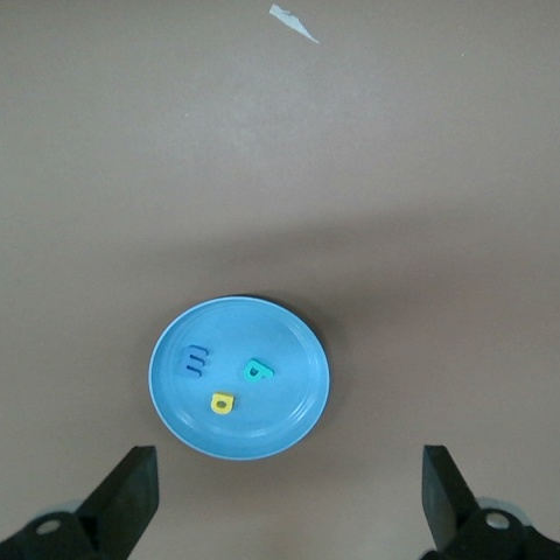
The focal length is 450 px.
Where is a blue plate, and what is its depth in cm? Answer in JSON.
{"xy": [239, 376], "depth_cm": 51.9}
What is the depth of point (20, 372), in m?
0.506
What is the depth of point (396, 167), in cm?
47.6
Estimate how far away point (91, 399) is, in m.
0.520
